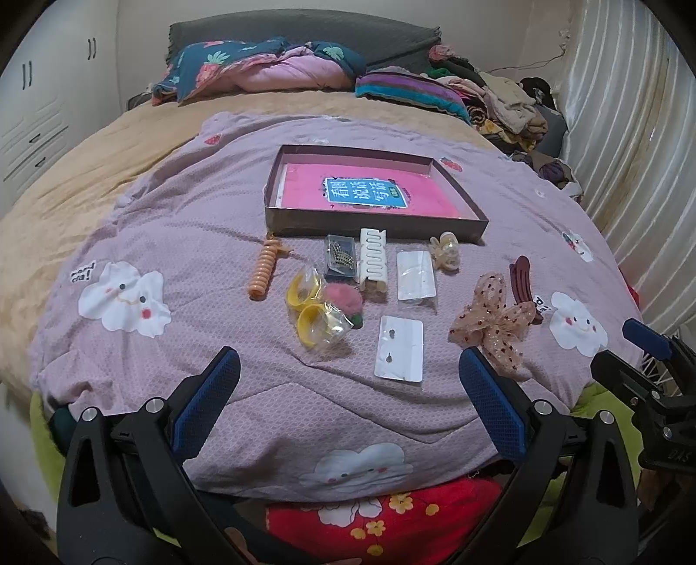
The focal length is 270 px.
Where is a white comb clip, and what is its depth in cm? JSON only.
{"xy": [372, 257], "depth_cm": 26.7}
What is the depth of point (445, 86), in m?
1.096
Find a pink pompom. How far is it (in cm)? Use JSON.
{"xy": [346, 300], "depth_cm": 23.3}
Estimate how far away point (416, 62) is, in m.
1.547
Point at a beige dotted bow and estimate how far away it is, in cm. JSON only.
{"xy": [496, 324], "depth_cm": 23.9}
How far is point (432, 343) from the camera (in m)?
0.236
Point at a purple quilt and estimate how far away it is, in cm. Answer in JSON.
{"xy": [174, 226], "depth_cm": 29.8}
